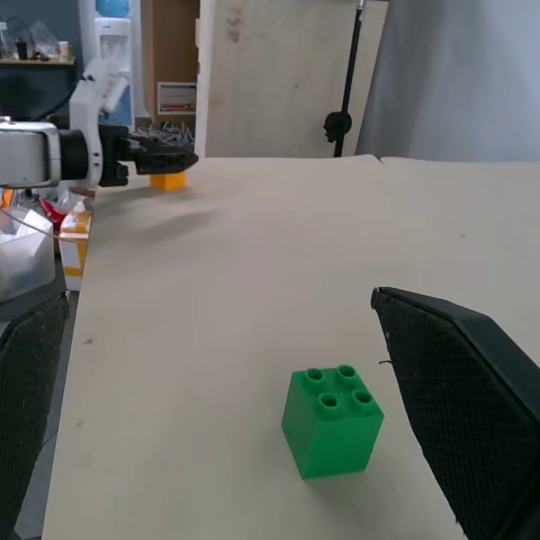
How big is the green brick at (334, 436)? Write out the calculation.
Real size ~ 4.8 cm
Endpoints: (325, 368), (340, 474)
Apparent size = sqrt((340 - 325)**2 + (474 - 368)**2) = 107 px
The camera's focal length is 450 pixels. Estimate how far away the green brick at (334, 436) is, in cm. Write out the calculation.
Depth = focal length * real size / apparent size = 450 * 4.8 / 107 = 20.2 cm
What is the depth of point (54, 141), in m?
0.41
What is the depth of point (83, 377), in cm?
25.5
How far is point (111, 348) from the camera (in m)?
0.28
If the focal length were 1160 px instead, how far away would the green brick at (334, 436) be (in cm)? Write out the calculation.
Depth = focal length * real size / apparent size = 1160 * 4.8 / 107 = 52.0 cm
